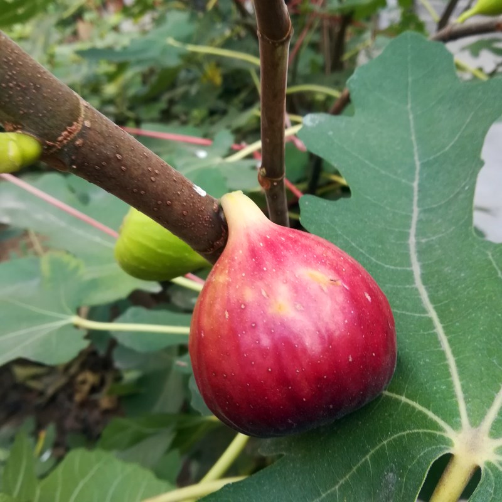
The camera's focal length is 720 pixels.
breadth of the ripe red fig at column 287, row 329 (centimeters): 5
